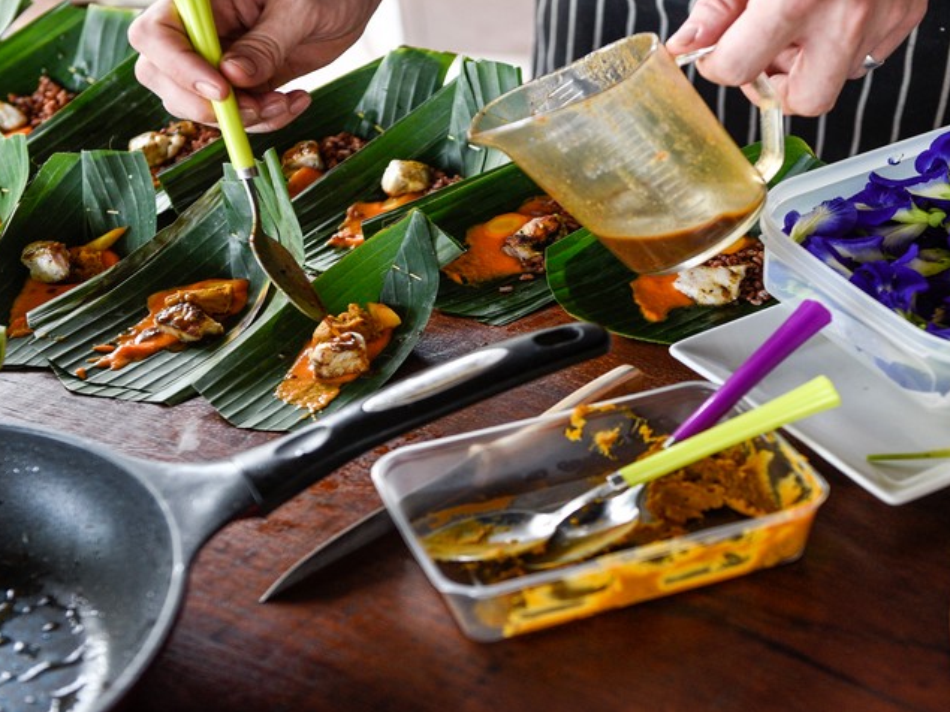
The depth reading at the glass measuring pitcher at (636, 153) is 27.5 inches.
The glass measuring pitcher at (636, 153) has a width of 4.8 inches.
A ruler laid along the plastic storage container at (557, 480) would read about 6.5 inches.
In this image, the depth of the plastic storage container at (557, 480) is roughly 26.3 inches.
